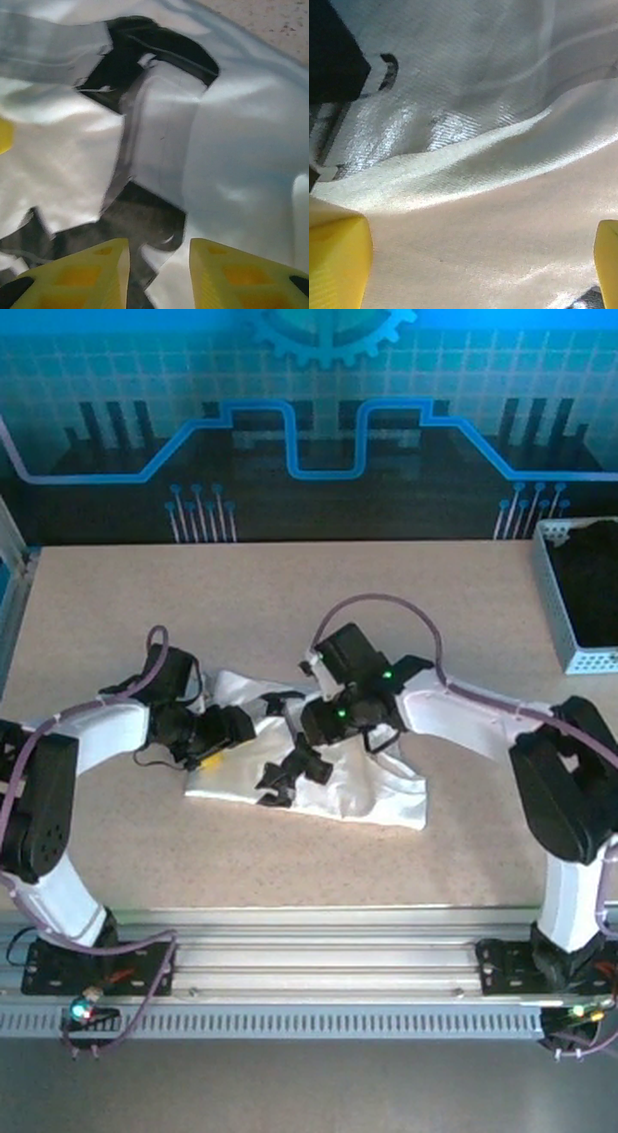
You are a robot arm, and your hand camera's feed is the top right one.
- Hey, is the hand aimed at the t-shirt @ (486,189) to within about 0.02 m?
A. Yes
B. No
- A
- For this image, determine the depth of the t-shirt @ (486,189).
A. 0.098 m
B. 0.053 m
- A
